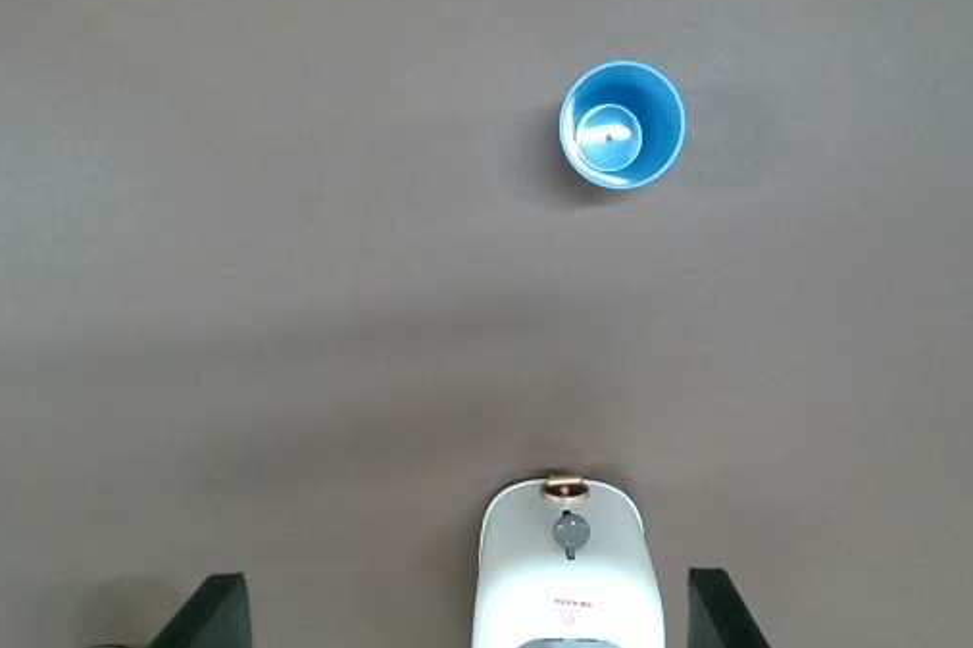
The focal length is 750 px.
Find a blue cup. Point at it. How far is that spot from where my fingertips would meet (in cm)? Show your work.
Where the fingertips would meet: at (469, 583), depth ≈ 16.4 cm
Blue cup: at (622, 112), depth ≈ 57.8 cm
Ahead = object depth - fingertip depth = 57.8 - 16.4 = 41.4 cm
Right of the fingertips ≈ 9.1 cm
Down from the fingertips ≈ -21.5 cm
Straight-line distance = √(ahead² + right² + down²) = √(41.4² + 9.1² + (-21.5)²) = 47.5 cm
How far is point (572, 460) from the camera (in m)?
0.636
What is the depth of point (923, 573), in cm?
63.9
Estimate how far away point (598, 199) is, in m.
0.600
